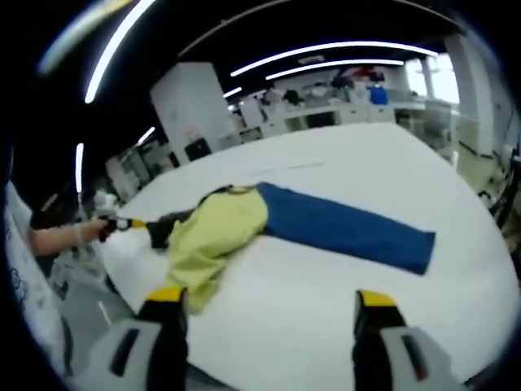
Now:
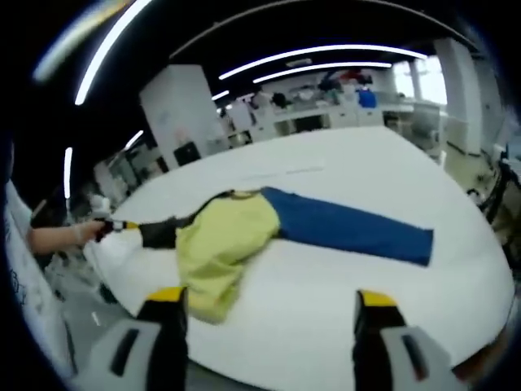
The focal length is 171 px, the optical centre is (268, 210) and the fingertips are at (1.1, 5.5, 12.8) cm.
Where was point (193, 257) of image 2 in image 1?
[182, 250]
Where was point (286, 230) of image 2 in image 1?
[274, 227]
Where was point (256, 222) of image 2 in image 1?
[246, 218]
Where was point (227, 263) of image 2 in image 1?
[209, 256]
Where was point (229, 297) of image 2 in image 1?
[208, 290]
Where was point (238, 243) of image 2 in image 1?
[224, 237]
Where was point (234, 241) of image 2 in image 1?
[221, 235]
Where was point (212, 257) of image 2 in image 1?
[195, 249]
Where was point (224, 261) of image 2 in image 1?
[206, 255]
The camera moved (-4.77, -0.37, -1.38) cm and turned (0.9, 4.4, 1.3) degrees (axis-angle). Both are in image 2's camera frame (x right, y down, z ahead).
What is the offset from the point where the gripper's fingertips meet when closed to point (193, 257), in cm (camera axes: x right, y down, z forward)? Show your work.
Same point in image 1: (182, 250)
Lens distortion: too large to triangulate
Depth ~ 32.7 cm
Right of the camera ~ -15.8 cm
Down from the camera ~ 9.7 cm
From the fingertips = (right, down, depth) - fingertips = (-15.8, 9.7, 32.7) - (1.1, 5.5, 12.8) = (-16.9, 4.2, 19.9) cm
Is that point where the fingertips would close? no
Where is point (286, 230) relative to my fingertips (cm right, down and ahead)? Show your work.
Same point in image 1: (274, 227)
Lens distortion: small
Without the rotation = (274, 227) rotated by (-0.9, -4.4, -1.3) degrees = (261, 230)
Parallax in x = 261 - 286 = -25 px
Pixels from centre = 261 - 268 = -7 px
Depth = (focal length * move right - pixels from centre * move ahead) / parallax = (171 * (-4.77) - (-7) * (-1.38)) / (-25) = (-815.67 - 9.66) / (-25) = -825.33 / (-25) = 33.0 cm
Right of the camera = (x - centre x) * depth / focal length = (286 - 268) * 33.0 / 171 = 3.5 cm
Down from the camera = (y - centre y) * depth / focal length = (230 - 210) * 33.0 / 171 = 3.9 cm
From the fingertips = (right, down, depth) - fingertips = (3.5, 3.9, 33.0) - (1.1, 5.5, 12.8) = (2.4, -1.6, 20.2) cm
Is that point where the fingertips would close? no
